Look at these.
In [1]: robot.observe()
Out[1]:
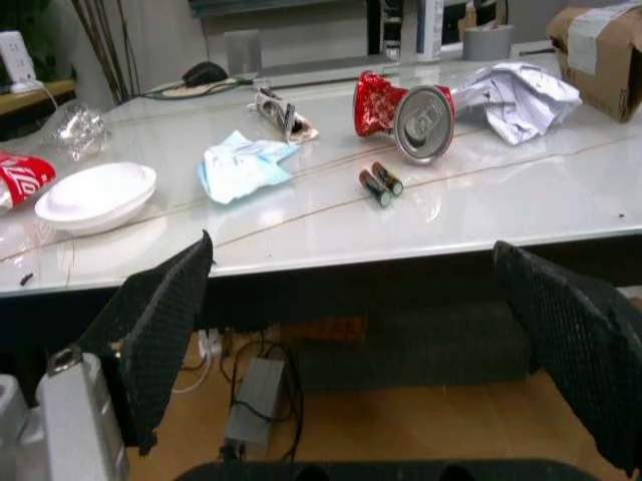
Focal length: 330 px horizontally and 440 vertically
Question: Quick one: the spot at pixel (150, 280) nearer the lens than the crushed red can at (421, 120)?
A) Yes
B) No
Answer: A)

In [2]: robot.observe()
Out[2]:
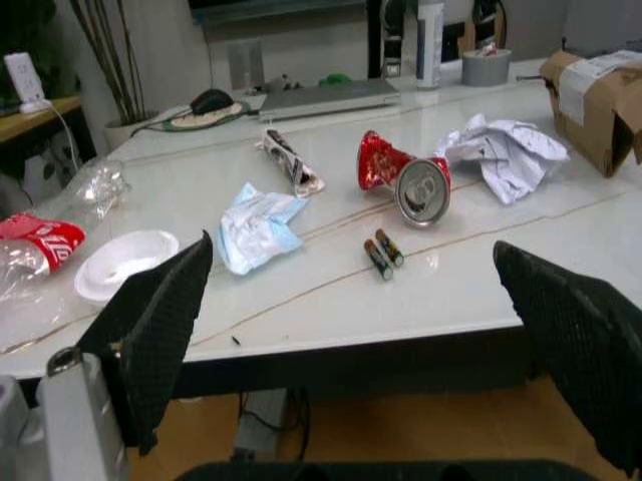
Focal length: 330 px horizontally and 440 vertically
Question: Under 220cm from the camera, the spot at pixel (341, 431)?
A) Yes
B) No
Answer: A)

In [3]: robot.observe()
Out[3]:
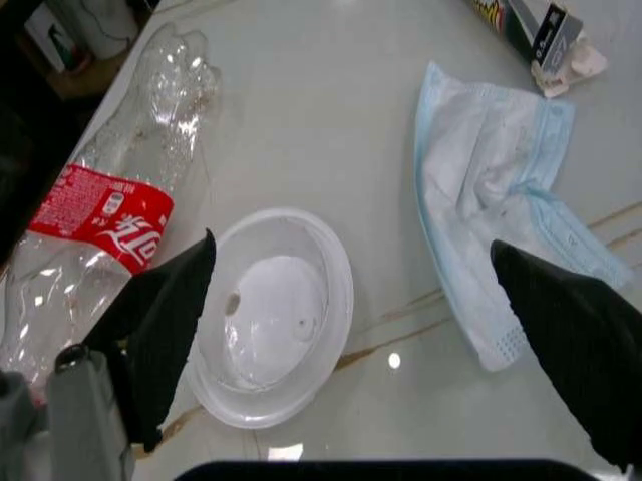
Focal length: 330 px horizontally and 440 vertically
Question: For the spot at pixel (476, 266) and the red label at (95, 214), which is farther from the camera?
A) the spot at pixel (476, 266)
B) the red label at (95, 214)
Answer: B)

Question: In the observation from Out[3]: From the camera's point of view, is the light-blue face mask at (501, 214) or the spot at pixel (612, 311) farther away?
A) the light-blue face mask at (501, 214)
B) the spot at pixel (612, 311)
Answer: A)

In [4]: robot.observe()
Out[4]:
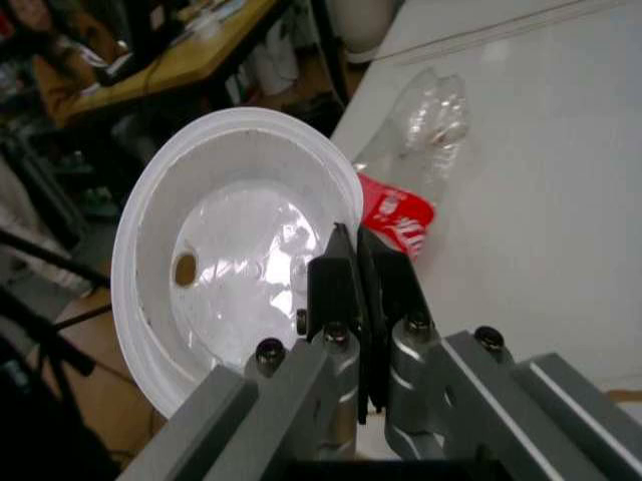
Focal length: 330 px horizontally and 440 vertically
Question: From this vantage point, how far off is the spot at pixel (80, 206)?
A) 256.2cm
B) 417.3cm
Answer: A)

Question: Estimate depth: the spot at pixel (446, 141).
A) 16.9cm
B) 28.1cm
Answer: B)

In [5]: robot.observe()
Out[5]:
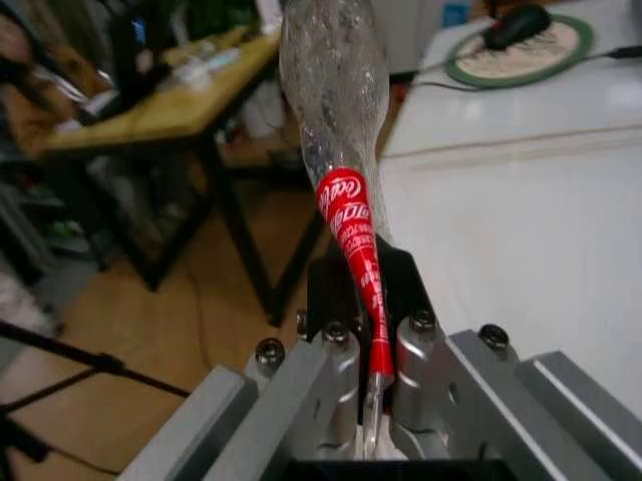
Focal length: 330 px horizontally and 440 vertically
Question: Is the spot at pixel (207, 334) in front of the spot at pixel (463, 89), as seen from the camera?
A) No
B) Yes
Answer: A)

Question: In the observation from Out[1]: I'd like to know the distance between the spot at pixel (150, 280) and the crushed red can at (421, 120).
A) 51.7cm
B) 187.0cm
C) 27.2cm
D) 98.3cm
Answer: C)

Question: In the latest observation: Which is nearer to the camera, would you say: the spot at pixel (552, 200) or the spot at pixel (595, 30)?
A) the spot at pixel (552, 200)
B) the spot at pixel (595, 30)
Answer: A)

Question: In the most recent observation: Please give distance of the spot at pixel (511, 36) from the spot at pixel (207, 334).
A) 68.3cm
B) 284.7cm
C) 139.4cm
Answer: C)

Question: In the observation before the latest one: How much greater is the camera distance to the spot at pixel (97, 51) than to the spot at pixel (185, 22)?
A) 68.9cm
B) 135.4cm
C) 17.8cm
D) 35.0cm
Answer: D)

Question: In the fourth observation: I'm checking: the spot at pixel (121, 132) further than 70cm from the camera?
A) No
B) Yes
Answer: B)

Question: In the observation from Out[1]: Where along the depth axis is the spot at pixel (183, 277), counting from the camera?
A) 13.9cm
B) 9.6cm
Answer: B)

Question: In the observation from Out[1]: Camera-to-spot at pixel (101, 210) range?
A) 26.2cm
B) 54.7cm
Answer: A)

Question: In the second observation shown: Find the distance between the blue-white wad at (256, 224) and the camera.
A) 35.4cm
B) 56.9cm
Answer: A)

